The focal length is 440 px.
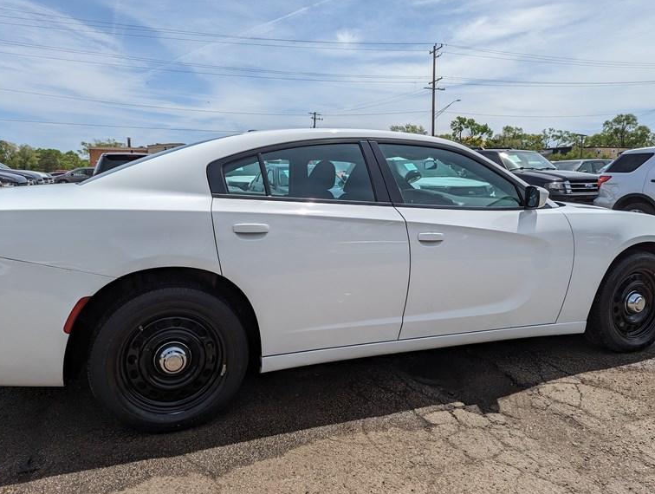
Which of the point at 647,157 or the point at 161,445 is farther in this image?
the point at 647,157

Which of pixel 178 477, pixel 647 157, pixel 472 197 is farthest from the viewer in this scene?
pixel 647 157

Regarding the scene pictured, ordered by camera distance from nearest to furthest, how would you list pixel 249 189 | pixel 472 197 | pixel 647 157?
pixel 249 189 → pixel 472 197 → pixel 647 157

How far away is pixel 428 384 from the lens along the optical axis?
110 inches

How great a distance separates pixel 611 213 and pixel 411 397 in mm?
1908

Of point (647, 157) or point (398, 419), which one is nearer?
point (398, 419)

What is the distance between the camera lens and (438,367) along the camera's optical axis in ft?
9.98

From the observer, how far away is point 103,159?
31.9ft

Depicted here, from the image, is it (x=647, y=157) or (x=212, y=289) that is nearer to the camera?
(x=212, y=289)

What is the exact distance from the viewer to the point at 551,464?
2.08m

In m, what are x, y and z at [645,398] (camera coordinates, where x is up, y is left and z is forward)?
(-0.91, -1.92, 2.69)

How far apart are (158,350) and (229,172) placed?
38.1 inches

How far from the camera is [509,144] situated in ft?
253

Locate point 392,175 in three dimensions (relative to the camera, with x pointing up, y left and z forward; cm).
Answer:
(42, -38, 262)

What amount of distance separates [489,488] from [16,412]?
2453 mm

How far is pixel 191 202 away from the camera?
2172 mm

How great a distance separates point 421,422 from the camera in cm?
239

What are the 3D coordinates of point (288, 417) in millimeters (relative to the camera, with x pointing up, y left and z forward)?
(-933, 212, 2429)

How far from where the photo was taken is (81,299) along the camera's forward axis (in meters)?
1.99

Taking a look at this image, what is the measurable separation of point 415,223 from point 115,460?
1.91 metres

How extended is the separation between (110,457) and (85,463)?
0.34 ft

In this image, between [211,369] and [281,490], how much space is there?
2.26ft

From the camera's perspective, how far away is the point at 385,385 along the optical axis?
9.13ft
